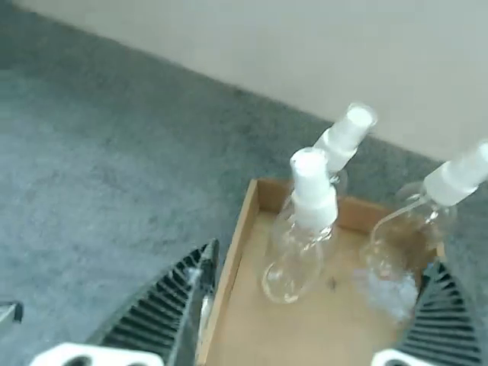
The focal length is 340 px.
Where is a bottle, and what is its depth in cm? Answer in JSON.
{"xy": [341, 139], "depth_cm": 19.2}
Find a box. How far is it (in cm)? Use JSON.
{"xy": [331, 327], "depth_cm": 25.6}
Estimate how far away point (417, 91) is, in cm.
33.2
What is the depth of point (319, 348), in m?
0.247
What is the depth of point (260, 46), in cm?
37.4
